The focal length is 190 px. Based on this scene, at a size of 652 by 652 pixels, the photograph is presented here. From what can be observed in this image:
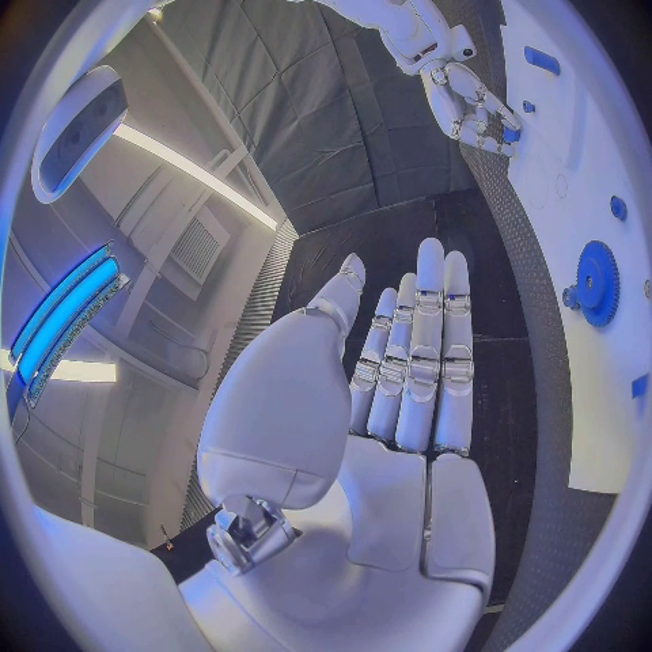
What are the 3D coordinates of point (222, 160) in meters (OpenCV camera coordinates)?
(-1.257, -1.582, 1.628)

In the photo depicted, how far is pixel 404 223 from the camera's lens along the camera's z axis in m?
1.01

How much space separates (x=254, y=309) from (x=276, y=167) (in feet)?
2.92

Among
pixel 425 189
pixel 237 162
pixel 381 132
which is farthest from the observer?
pixel 237 162

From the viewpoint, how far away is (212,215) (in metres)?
1.77

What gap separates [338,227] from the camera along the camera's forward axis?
1286 mm

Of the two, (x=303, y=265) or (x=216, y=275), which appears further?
(x=216, y=275)

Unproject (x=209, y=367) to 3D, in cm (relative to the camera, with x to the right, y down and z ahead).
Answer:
(-123.3, 32.9, 167.2)

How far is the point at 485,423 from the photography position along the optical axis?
0.48m

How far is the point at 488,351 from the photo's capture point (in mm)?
583

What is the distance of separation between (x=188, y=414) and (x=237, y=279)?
1303mm

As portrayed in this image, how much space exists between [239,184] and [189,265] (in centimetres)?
110.4

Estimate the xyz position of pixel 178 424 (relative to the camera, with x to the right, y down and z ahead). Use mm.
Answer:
(-1497, 774, 1388)

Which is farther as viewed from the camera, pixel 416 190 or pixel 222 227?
pixel 222 227

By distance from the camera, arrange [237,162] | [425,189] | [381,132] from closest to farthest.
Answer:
[381,132] → [425,189] → [237,162]

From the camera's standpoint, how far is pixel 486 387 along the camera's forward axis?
54.5 cm

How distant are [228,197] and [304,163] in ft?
3.17

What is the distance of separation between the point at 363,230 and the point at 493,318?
878 mm

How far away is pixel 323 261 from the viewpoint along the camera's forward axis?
121.7 centimetres

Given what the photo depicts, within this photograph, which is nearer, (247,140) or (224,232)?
(247,140)

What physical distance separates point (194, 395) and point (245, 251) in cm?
142.2

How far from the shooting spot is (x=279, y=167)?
1081mm

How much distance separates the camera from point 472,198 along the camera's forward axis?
0.83 meters
